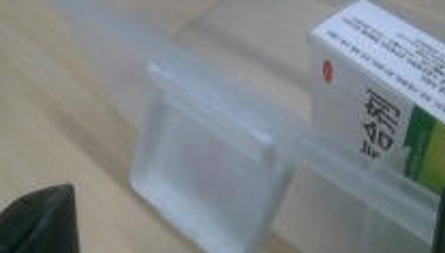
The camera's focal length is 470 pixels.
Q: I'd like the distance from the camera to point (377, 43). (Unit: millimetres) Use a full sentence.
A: From where the picture was taken, point (377, 43) is about 165 mm away.
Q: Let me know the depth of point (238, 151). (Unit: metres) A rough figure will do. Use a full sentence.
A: The z-distance from the camera to point (238, 151) is 0.16 m.
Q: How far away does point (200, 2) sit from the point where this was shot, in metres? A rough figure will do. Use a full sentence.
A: In camera coordinates, point (200, 2) has a depth of 0.37 m.
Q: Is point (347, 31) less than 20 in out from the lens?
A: Yes
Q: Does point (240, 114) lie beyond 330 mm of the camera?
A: No
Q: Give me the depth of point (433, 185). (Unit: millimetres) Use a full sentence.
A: The z-distance from the camera to point (433, 185) is 155 mm.
